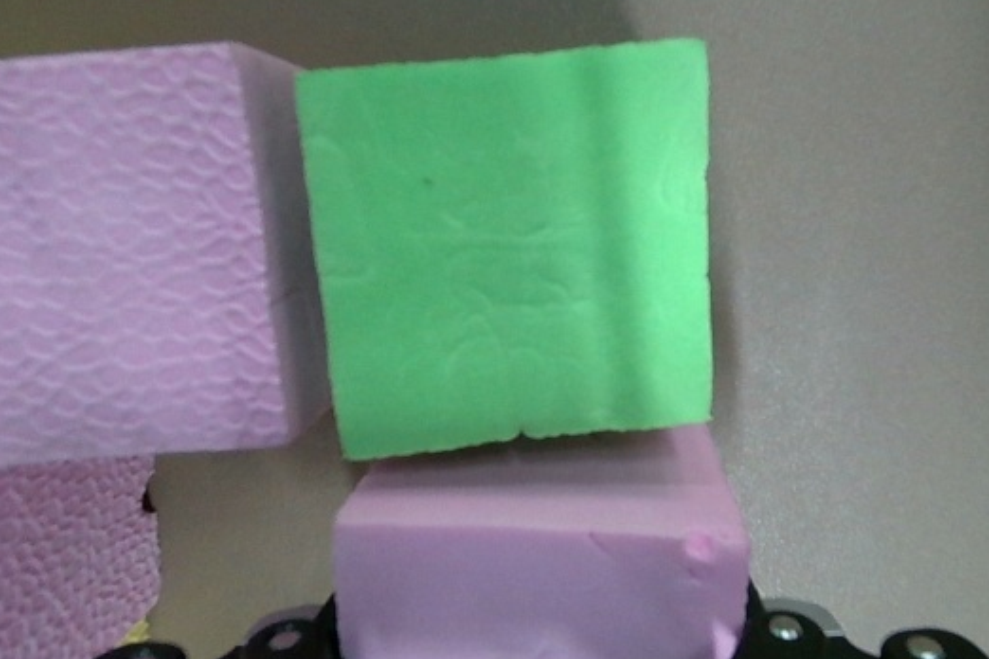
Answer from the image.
Query: Guess how far the pale pink block located at [537, 586] is from the lens. [centimetres]
Result: 10.9 centimetres
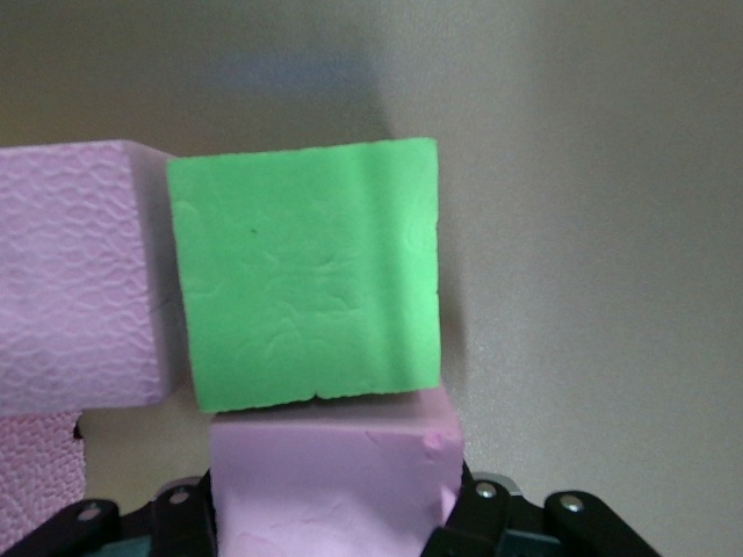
Query: Guess how far the pale pink block located at [344, 476] is from the lens. [centimetres]
Result: 10.6 centimetres
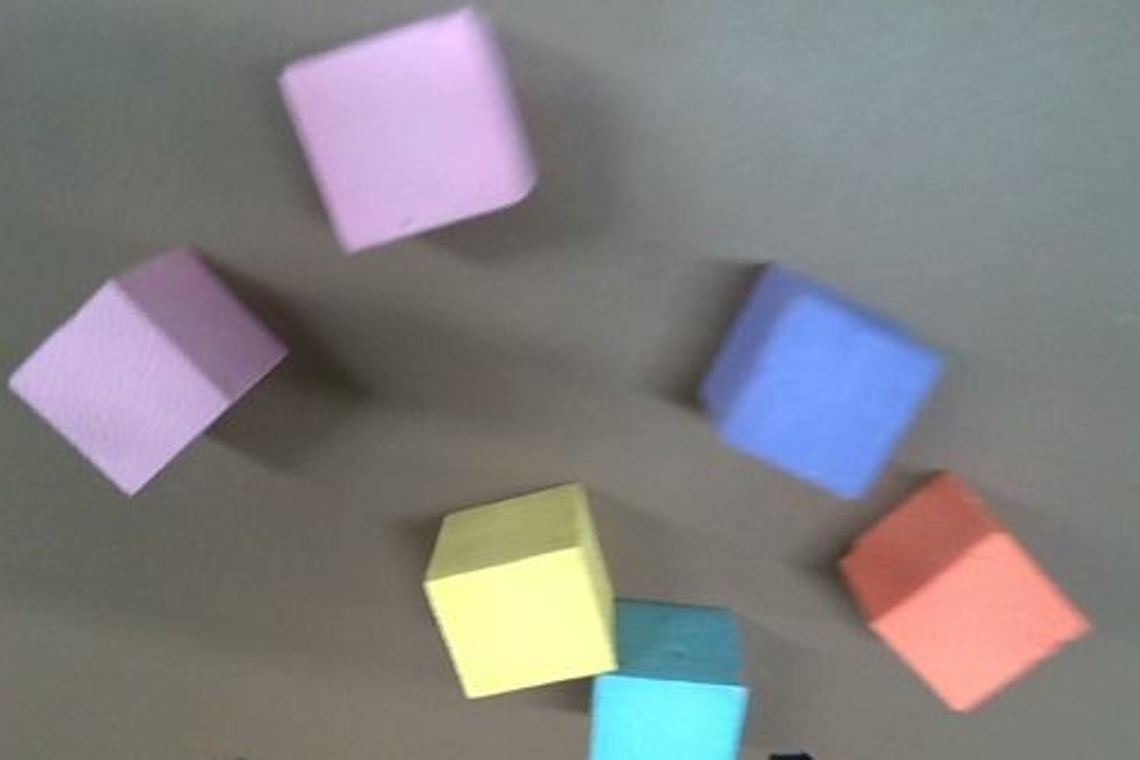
Query: Guess how far the pink block located at [406, 116] is from the lens. [centimetres]
Result: 28.1 centimetres
